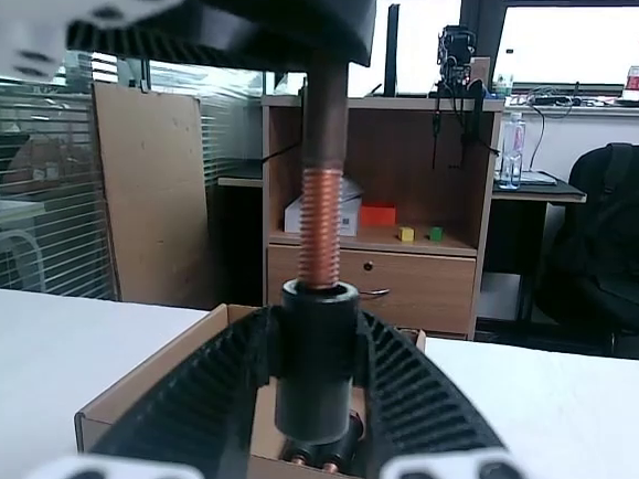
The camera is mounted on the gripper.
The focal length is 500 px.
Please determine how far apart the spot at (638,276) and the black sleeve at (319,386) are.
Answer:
1378 millimetres
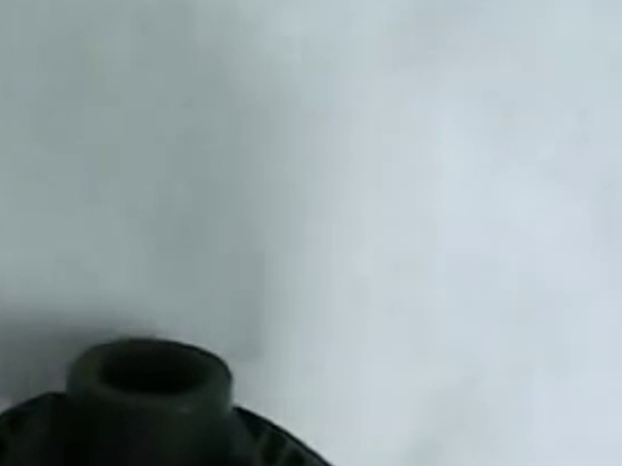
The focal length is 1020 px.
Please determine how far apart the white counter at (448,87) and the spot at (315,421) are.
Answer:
53 millimetres
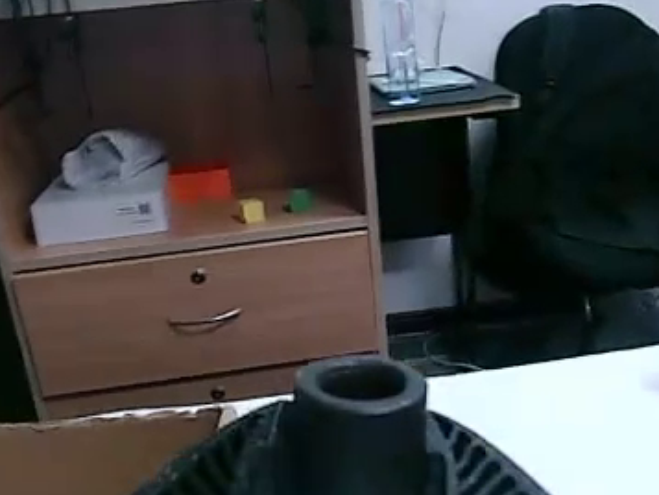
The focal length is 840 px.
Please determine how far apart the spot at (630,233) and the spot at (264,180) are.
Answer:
572 millimetres
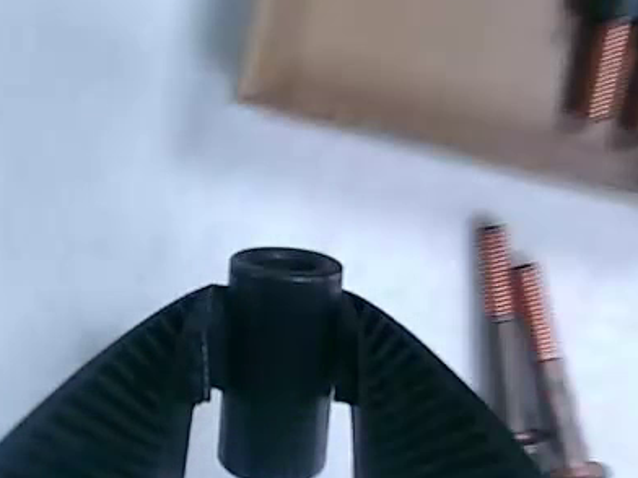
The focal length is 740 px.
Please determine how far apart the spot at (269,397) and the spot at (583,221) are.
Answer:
150 millimetres
